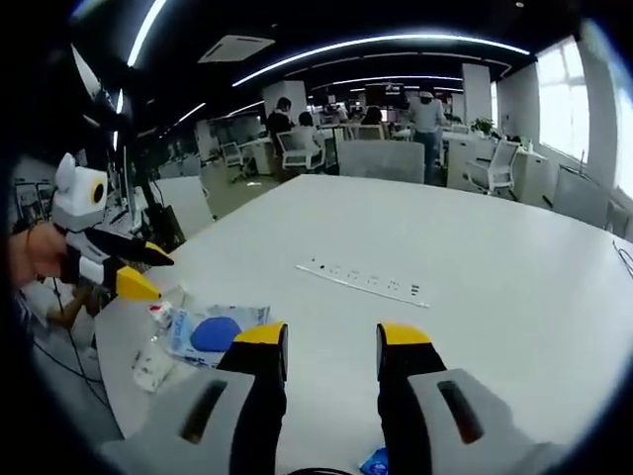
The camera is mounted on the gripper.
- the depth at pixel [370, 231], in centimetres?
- 55 cm
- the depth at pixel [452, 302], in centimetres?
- 31 cm
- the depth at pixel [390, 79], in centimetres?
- 404 cm
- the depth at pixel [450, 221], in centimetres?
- 54 cm
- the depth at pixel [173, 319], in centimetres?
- 31 cm
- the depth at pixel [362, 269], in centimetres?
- 43 cm
